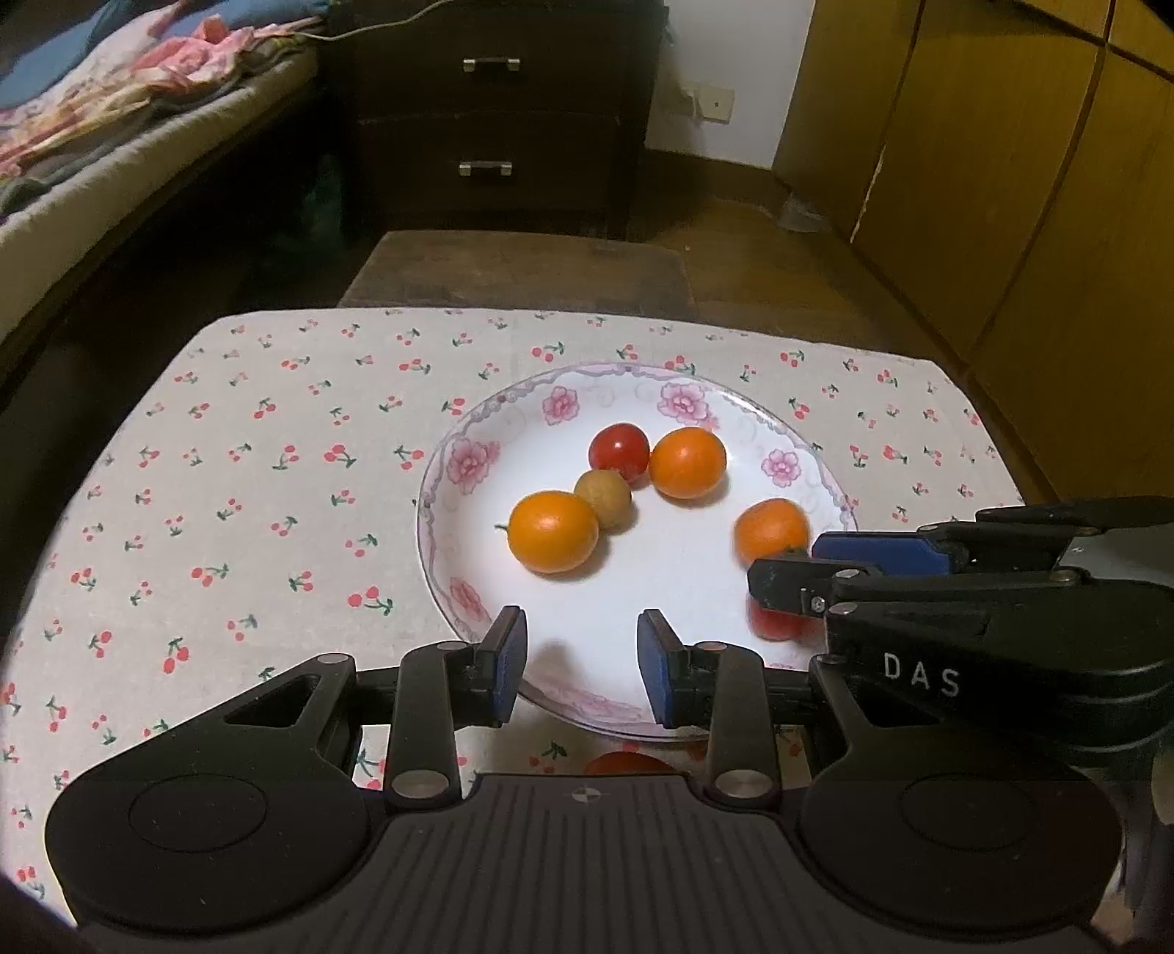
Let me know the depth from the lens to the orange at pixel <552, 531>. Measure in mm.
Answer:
209 millimeters.
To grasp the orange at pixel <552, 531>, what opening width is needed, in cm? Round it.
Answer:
4 centimeters.
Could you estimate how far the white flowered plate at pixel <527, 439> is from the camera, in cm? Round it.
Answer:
26 centimeters.
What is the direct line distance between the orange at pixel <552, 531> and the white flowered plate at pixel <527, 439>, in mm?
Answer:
69 millimeters.
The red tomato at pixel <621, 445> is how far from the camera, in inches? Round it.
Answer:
10 inches.
